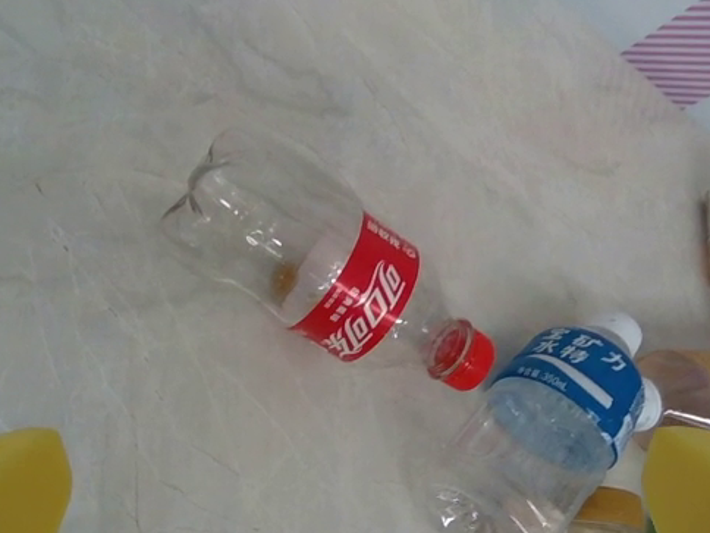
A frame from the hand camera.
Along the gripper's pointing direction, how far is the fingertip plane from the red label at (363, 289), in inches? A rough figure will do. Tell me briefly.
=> The gripper's remaining advance to be level with the red label at (363, 289) is 5 inches.
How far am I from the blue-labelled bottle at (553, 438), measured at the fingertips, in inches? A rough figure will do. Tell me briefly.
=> The blue-labelled bottle at (553, 438) sits 8 inches from the gripper's fingertips.
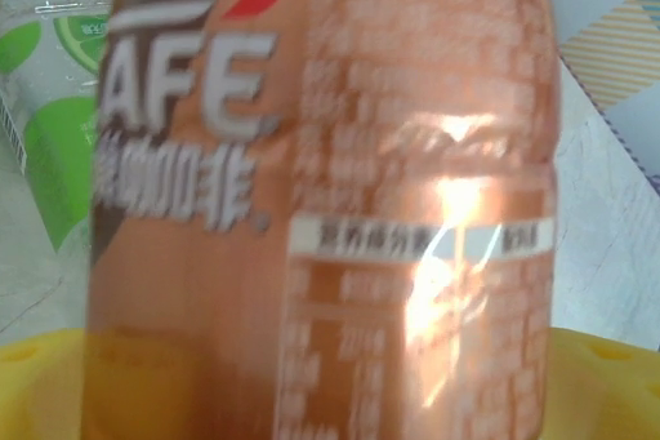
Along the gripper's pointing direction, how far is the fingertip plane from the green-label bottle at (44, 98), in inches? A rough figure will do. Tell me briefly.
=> The gripper's remaining advance to be level with the green-label bottle at (44, 98) is 4 inches.
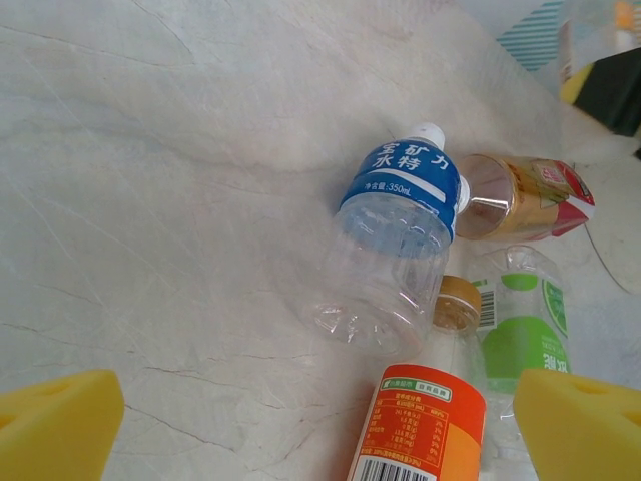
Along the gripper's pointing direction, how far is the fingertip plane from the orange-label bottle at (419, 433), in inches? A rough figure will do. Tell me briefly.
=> The gripper's remaining advance to be level with the orange-label bottle at (419, 433) is 2 inches.
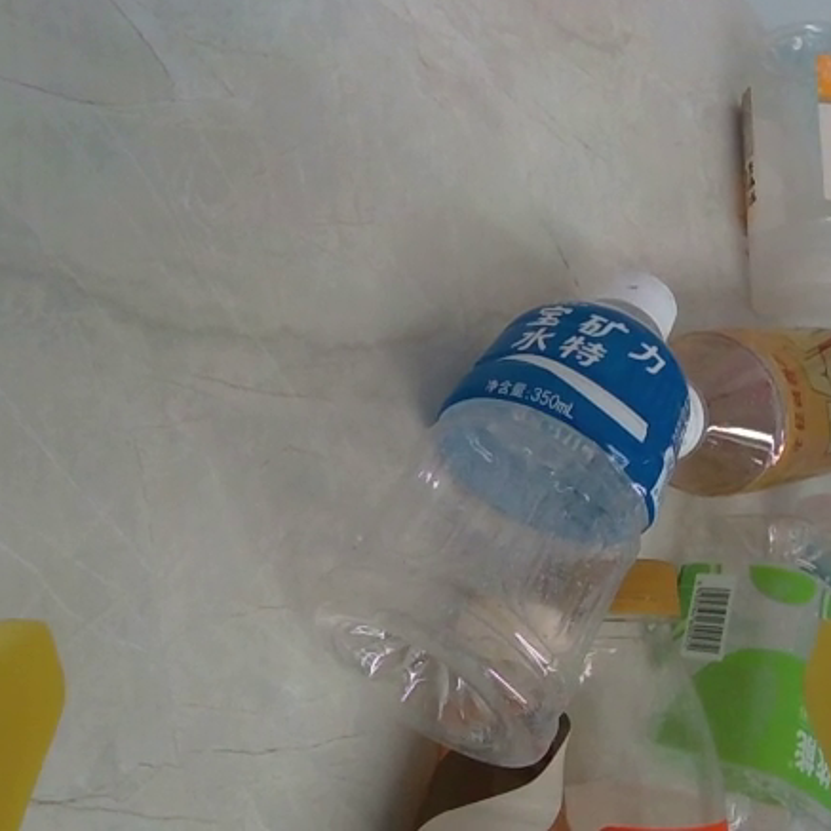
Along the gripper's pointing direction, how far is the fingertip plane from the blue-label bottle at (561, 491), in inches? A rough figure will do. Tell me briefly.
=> The gripper's remaining advance to be level with the blue-label bottle at (561, 491) is 4 inches.
